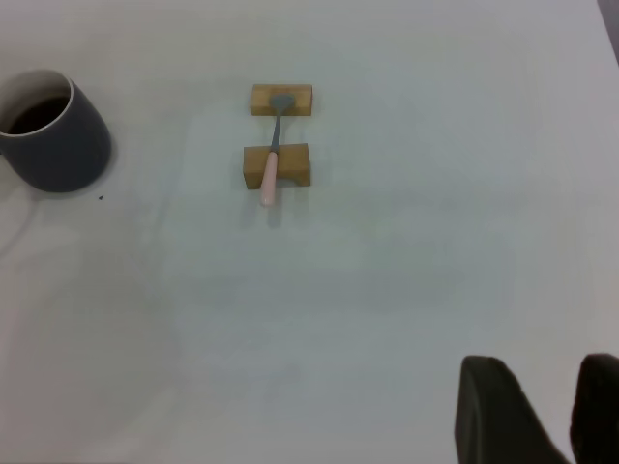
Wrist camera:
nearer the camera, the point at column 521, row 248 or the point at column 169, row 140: the point at column 521, row 248
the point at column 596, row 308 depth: 48 cm
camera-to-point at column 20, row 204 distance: 57 cm
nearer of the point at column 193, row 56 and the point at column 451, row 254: the point at column 451, row 254
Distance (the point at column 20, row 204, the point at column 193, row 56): 24 cm
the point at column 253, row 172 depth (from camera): 53 cm
